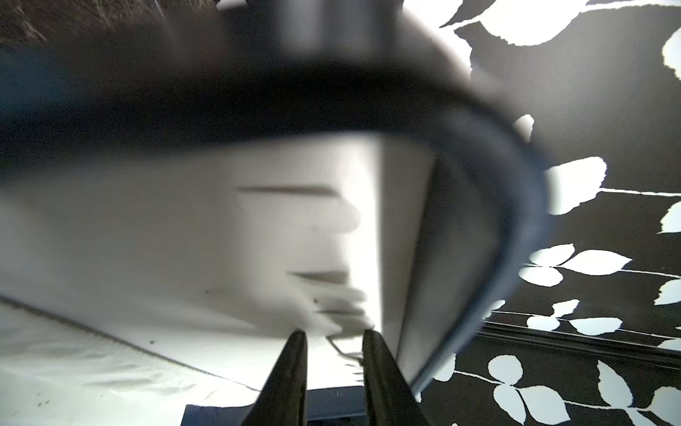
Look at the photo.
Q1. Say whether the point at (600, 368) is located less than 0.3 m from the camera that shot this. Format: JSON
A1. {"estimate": false}

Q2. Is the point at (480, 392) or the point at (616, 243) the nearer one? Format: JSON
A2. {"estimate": "point at (616, 243)"}

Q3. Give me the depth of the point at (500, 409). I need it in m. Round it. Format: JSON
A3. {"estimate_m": 0.57}

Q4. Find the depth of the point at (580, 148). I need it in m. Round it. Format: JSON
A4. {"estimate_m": 0.32}

